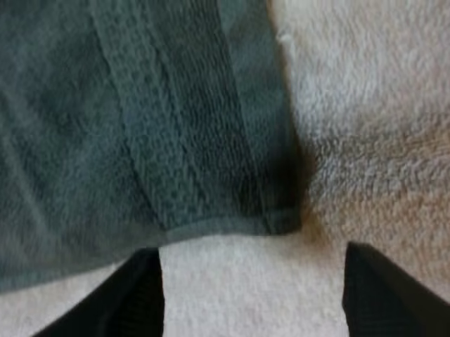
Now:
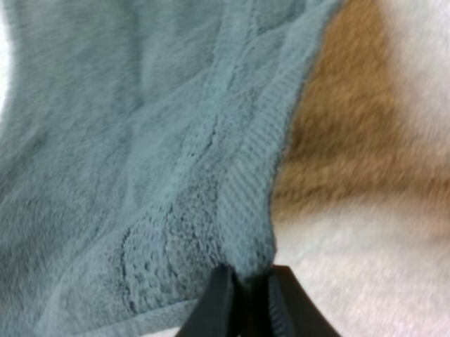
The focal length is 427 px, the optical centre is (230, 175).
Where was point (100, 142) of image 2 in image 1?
out of view
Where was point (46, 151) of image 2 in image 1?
out of view
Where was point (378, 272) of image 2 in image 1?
[306, 293]
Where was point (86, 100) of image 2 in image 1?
out of view
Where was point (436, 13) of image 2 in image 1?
out of view
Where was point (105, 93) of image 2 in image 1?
out of view
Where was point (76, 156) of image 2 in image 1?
out of view
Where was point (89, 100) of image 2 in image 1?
out of view
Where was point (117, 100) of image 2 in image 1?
out of view
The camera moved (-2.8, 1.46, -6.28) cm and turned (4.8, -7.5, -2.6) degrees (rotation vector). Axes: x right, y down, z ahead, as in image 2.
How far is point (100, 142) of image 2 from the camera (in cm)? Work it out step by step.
Same point in image 1: out of view, so can't triangulate
Depth by eye ≈ 29.6 cm
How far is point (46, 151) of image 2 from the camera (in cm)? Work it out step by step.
Same point in image 1: out of view, so can't triangulate
Depth by eye ≈ 32.1 cm
